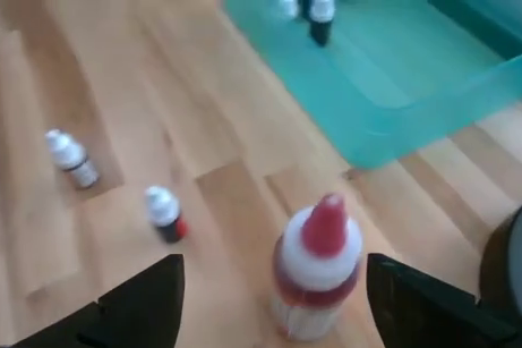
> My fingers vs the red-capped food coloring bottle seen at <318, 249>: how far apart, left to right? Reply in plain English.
Centering the tool tip on the red-capped food coloring bottle seen at <318, 249> calls for a sideways translation of 0.013 meters to the right.
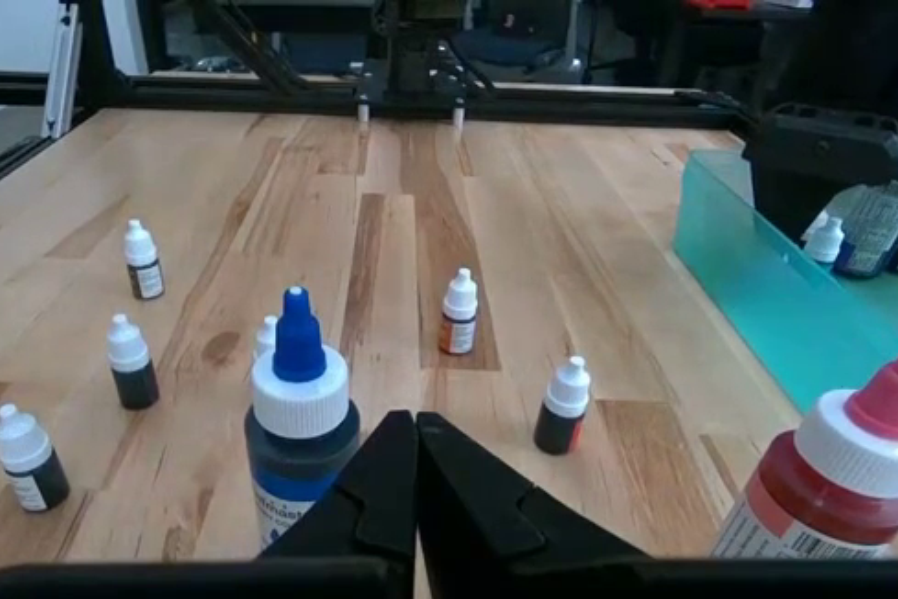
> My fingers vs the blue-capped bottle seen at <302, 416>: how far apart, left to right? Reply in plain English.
Centering the tool tip on the blue-capped bottle seen at <302, 416> calls for a sideways translation of 0.027 meters to the left.
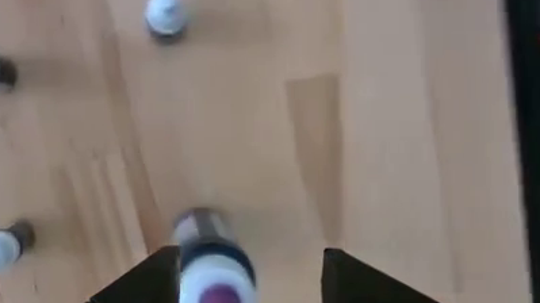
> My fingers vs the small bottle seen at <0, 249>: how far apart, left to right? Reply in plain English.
Centering the tool tip on the small bottle seen at <0, 249> calls for a sideways translation of 0.111 meters to the left.
